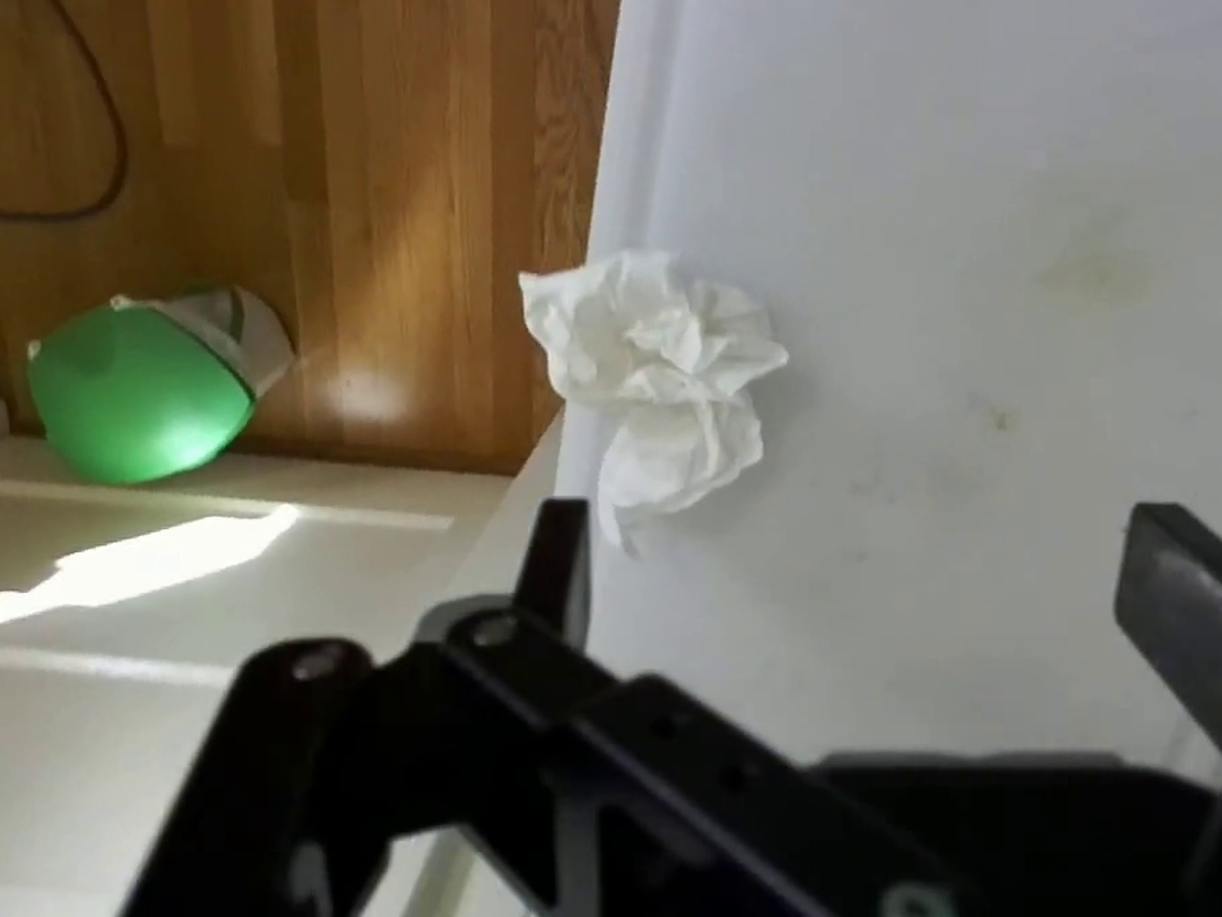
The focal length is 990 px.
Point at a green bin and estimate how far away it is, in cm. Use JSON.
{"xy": [139, 399], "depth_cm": 125.0}
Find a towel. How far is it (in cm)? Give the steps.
Location: (665, 363)
Opposite edges: (624, 252), (713, 491)
Apparent size = sqrt((713 - 624)^2 + (491 - 252)^2) = 255 px
True size: about 9.7 cm
Distance from the camera = focal length * true size / apparent size = 990 * 9.7 / 255 = 37.7 cm
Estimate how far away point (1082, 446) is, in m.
0.364
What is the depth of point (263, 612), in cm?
109.2
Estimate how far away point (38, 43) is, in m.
1.372
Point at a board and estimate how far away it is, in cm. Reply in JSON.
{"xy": [941, 350], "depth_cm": 35.7}
